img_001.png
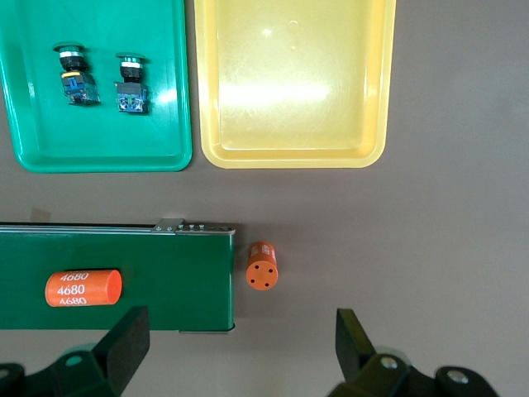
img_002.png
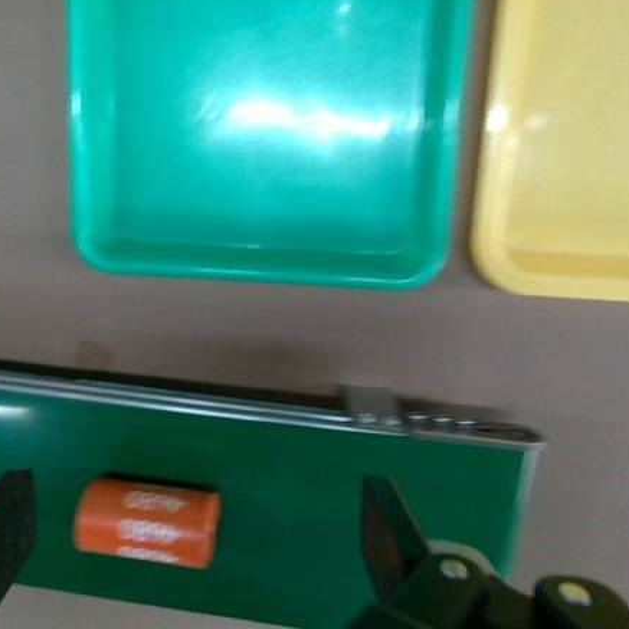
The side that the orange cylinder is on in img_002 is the left.
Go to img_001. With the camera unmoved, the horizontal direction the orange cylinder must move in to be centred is right.
